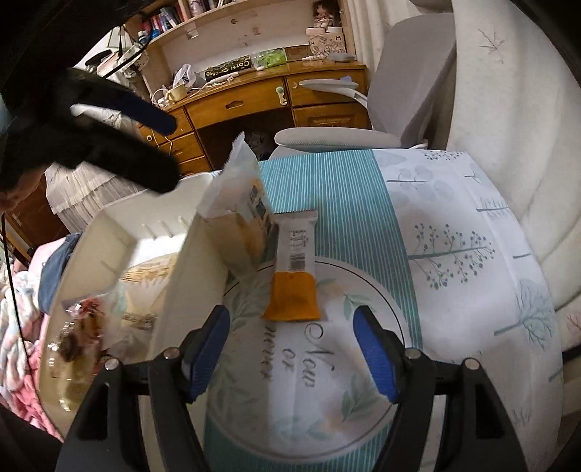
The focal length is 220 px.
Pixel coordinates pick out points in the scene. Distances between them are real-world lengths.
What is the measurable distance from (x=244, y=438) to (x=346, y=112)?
1089mm

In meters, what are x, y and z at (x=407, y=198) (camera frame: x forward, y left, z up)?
(0.261, -0.154, 0.069)

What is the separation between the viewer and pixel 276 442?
13.5 centimetres

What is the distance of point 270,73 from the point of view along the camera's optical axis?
2.417 feet

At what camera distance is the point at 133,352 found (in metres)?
0.173

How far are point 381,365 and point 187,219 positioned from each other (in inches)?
10.89

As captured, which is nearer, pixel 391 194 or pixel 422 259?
pixel 422 259

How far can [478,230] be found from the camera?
0.210 m

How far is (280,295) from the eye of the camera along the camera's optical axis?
0.654ft

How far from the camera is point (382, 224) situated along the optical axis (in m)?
0.244

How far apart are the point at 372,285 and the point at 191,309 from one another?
165 millimetres

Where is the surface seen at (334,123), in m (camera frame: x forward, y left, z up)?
(0.899, -0.195, 0.584)

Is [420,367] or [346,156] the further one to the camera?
[346,156]

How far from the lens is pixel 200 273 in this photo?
0.176 m

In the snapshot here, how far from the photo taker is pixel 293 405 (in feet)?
0.505

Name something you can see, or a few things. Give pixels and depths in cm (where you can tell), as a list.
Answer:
- clear-wrapped snack packet (241, 203)
- white tray (192, 275): 16.4 cm
- patterned tablecloth (453, 232): 21.8 cm
- orange-and-white snack bar (295, 271): 20.8 cm

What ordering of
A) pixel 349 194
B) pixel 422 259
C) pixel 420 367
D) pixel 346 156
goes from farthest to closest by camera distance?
pixel 346 156 > pixel 349 194 > pixel 422 259 > pixel 420 367

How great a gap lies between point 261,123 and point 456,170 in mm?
1396
